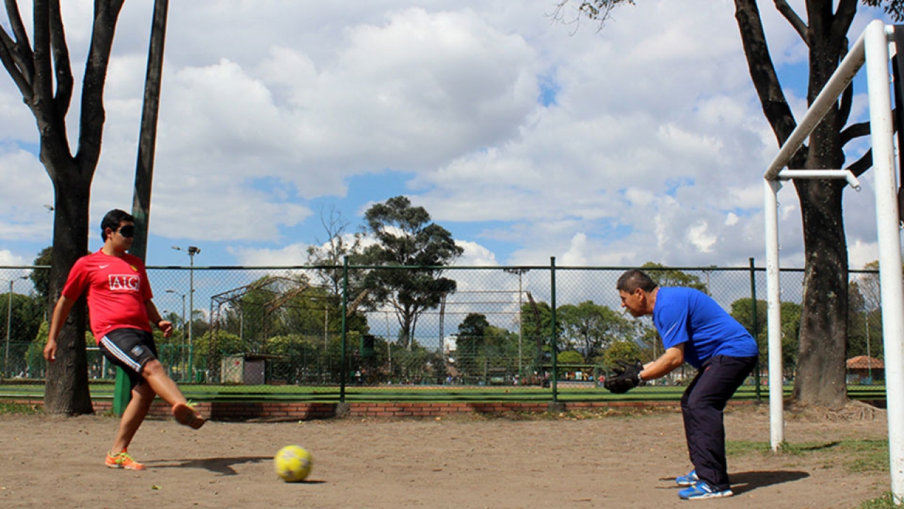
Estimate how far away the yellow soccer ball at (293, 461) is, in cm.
480.5
